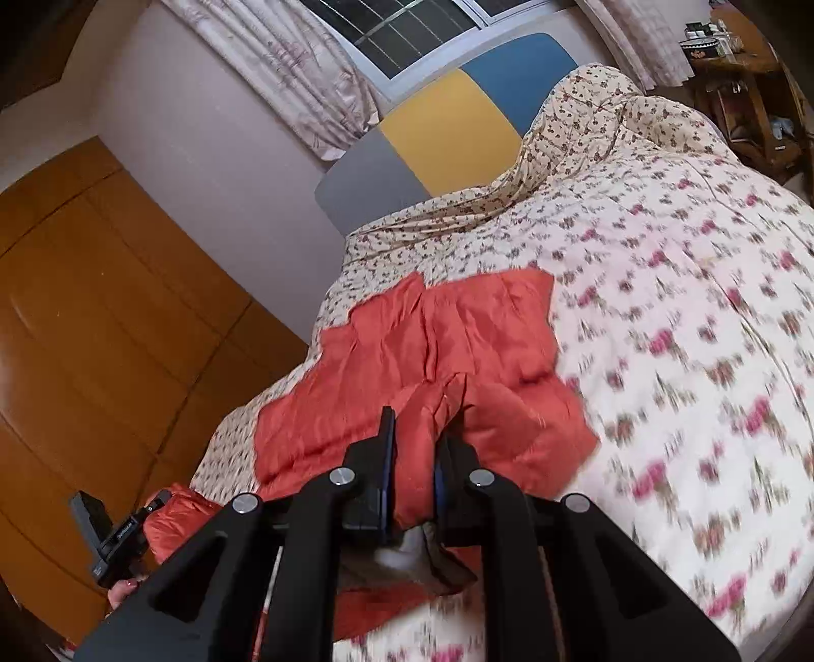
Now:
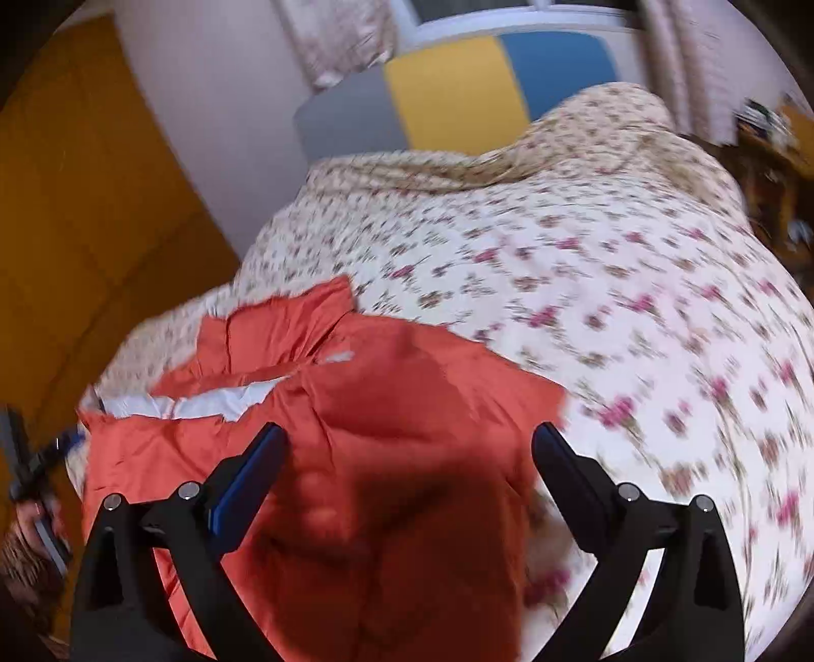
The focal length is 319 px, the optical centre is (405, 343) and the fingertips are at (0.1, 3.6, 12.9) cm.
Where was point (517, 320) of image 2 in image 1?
[569, 307]
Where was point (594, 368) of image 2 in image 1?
[635, 319]
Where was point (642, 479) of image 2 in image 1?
[694, 383]
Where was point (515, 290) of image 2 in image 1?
[560, 285]
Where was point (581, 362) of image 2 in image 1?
[624, 318]
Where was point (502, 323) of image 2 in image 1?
[559, 312]
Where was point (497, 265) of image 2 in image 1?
[541, 271]
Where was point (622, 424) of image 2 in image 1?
[669, 348]
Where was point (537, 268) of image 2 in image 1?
[571, 262]
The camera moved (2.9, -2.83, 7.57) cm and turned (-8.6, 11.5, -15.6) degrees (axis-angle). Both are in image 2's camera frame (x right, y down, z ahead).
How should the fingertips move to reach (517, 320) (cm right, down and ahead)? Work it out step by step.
Same point in image 1: (569, 307)
Lens distortion: too large to triangulate
Depth ≈ 27.2 cm
Right of the camera ≈ 10.0 cm
Down from the camera ≈ -2.0 cm
Offset = (right, down, depth) - fingertips = (10.0, -2.0, 27.2) - (0.1, 3.6, 12.9) = (9.9, -5.6, 14.3) cm
Would closing now pinch that exact spot? no
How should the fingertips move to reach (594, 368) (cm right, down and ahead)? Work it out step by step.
Same point in image 1: (635, 319)
Lens distortion: too large to triangulate
Depth ≈ 21.1 cm
Right of the camera ≈ 14.4 cm
Down from the camera ≈ 2.0 cm
Offset = (right, down, depth) - fingertips = (14.4, 2.0, 21.1) - (0.1, 3.6, 12.9) = (14.3, -1.6, 8.2) cm
Would closing now pinch that exact spot? no
